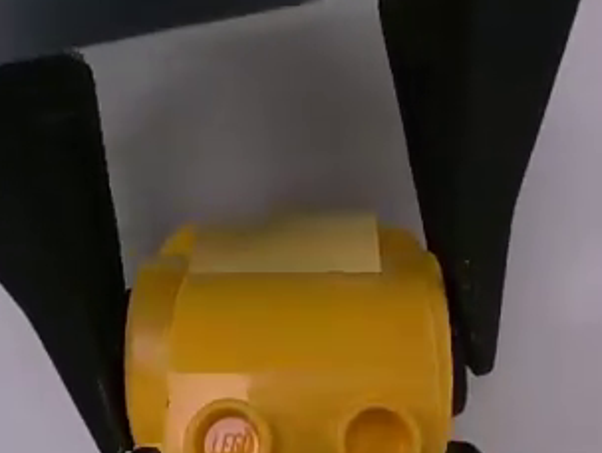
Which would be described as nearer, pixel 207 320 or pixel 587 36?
pixel 207 320

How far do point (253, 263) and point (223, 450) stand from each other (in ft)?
0.10

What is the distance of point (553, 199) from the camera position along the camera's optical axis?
0.17 metres

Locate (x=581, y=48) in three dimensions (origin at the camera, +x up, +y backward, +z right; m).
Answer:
(0.042, -0.184, 0.067)

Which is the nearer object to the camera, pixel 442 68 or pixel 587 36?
pixel 442 68

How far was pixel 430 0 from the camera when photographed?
11.2 centimetres

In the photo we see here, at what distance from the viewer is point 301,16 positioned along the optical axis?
0.626 ft

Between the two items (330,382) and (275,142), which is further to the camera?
(275,142)

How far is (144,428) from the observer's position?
101 millimetres

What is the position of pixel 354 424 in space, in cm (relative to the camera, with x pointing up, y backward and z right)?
(-2.2, -8.6, 0.6)

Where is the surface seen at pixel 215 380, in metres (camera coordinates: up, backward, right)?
(-0.018, -0.090, -0.010)

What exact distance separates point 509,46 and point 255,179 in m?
0.08

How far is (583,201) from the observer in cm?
17.0

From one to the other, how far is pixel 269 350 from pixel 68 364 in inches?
1.78

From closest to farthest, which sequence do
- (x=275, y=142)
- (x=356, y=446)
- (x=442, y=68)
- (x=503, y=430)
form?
(x=356, y=446) < (x=442, y=68) < (x=503, y=430) < (x=275, y=142)

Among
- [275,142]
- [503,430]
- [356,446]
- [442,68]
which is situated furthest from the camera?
[275,142]

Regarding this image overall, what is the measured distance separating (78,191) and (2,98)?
17 mm

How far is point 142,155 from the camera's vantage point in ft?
0.58

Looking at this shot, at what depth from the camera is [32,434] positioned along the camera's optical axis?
15.7 centimetres

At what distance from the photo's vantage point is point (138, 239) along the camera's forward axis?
171 mm

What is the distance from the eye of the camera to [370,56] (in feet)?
0.61

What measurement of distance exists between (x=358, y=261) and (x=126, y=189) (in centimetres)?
8.4

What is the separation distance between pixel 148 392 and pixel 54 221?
0.089 feet
